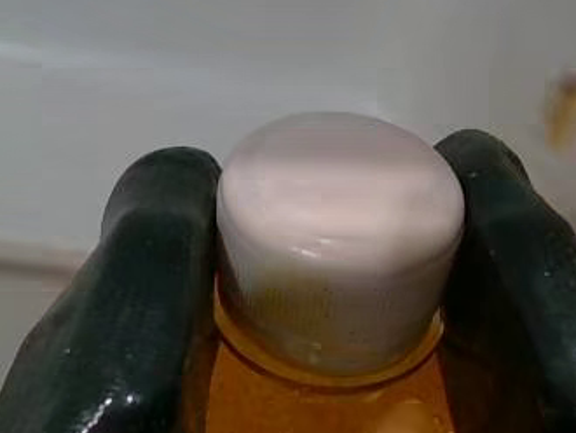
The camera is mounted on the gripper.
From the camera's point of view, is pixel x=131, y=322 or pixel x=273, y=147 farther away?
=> Pixel x=273, y=147
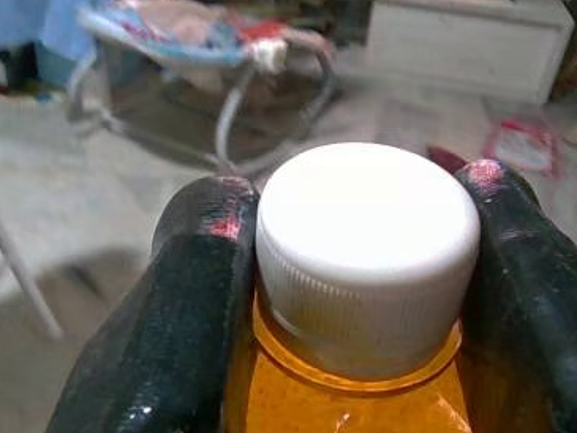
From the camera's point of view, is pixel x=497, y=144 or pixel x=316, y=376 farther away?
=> Pixel x=497, y=144
